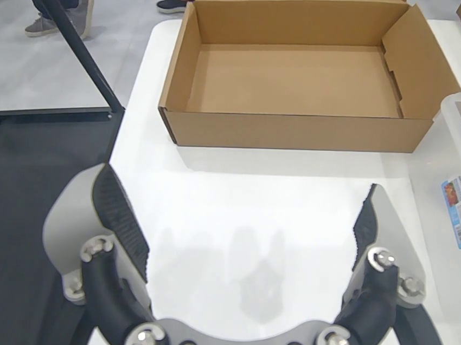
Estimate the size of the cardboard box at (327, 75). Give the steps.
Physical size: about 31.8 cm
Edge pixels: (168, 70), (455, 79)
Size in the image = sqrt((455 - 168)^2 + (79 - 70)^2) = 287 px
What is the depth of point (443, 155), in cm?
22.9
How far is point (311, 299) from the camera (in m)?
0.24
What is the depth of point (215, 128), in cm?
28.4
